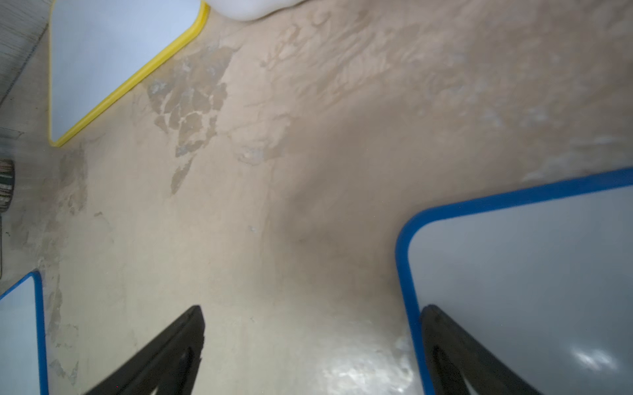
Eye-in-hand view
Tell me the depth offset from the spot at (263, 287) to the spot at (183, 252).
Options: 0.017 m | 0.008 m | 0.004 m | 0.035 m
Answer: 0.035 m
Tell me the distance from the viewpoint to the spot at (73, 176).
Options: 2.209 m | 0.547 m | 0.272 m | 1.099 m
Answer: 0.272 m
Camera distance of the spot at (411, 97)?
Options: 0.114 m | 0.177 m
Answer: 0.114 m
what is distance between the spot at (312, 46) and the spot at (411, 97)
Options: 0.288 m | 0.035 m | 0.142 m | 0.070 m
Answer: 0.070 m
Which is farther away in this picture, the spot at (497, 79) or the spot at (74, 312)?
Options: the spot at (497, 79) | the spot at (74, 312)
Answer: the spot at (74, 312)
How long would a straight line from the spot at (73, 176) to the spot at (497, 79) be?
Options: 0.879 m | 0.604 m | 0.415 m
Answer: 0.415 m
How far into the scene is the spot at (312, 46), counting from the camera?
Options: 0.451 m | 0.252 m | 0.140 m | 0.078 m
Answer: 0.140 m
Using depth, how far is the spot at (183, 252) from the spot at (263, 287)?
Options: 0.051 m | 0.032 m | 0.131 m | 0.082 m
Answer: 0.082 m
